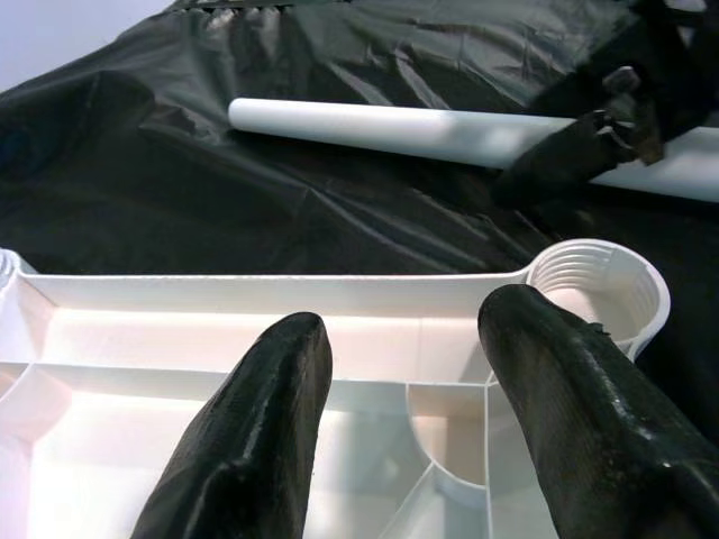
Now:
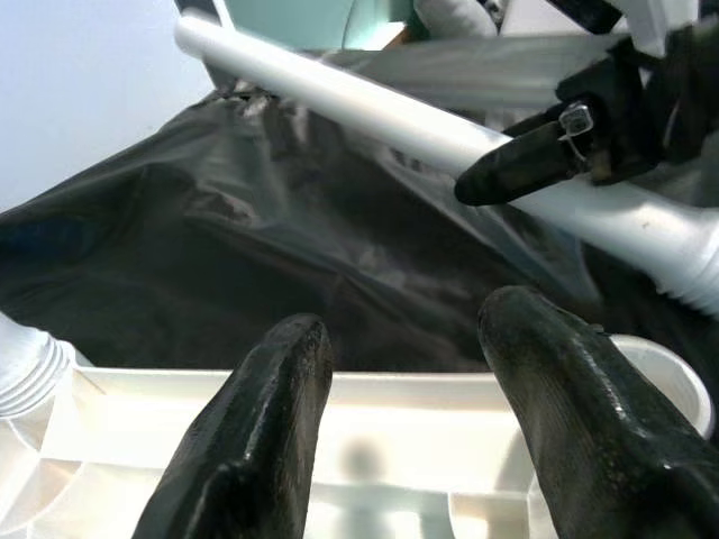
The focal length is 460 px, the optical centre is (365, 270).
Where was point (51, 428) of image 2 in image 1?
out of view
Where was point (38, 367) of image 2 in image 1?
out of view
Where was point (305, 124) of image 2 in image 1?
[272, 37]
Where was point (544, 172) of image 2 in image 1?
moved
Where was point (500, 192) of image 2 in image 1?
moved
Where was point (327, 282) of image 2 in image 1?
[292, 196]
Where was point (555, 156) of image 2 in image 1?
moved
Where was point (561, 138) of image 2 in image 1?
moved
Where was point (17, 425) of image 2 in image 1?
out of view
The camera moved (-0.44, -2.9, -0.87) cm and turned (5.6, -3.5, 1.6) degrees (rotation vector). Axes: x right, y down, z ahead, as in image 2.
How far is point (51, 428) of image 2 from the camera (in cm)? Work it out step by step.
In image 1: out of view, so can't triangulate
Estimated depth ≈ 28.0 cm
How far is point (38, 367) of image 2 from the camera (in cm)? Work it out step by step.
In image 1: out of view, so can't triangulate
Estimated depth ≈ 27.1 cm
